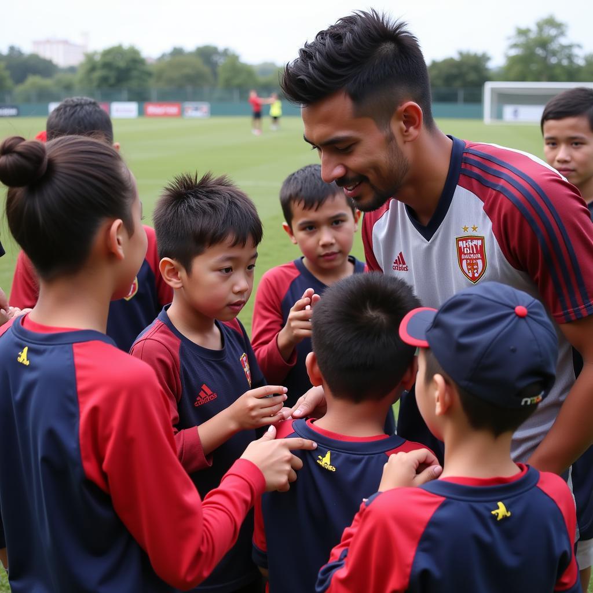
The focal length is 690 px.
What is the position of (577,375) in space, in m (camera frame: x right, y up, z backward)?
(1.03, -0.29, -2.51)

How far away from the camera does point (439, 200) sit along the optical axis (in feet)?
7.85

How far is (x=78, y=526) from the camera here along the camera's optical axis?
5.63 ft

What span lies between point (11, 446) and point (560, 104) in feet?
12.1

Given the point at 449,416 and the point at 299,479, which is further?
the point at 299,479

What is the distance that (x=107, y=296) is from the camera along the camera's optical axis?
1859 millimetres

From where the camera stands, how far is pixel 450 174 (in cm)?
238

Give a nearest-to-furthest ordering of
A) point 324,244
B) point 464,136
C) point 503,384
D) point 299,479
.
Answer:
point 503,384 < point 299,479 < point 324,244 < point 464,136

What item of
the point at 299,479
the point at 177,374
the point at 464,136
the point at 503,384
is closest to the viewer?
the point at 503,384

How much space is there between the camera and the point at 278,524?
2125 millimetres

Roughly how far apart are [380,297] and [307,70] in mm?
859

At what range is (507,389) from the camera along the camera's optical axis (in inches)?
64.5

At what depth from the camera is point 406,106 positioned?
2432 millimetres

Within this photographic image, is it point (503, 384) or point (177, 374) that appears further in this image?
point (177, 374)

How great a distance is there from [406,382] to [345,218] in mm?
1600

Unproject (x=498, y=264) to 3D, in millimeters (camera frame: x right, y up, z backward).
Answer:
(666, 104, -2270)

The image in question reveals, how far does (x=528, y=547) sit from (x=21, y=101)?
62287mm

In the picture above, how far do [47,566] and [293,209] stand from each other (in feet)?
7.43

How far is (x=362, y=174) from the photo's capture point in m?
2.42

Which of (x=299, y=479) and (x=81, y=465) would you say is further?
(x=299, y=479)

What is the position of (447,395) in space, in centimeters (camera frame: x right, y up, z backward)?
(37, -25, -171)

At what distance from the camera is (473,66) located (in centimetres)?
6475

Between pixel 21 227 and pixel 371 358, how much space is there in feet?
3.46
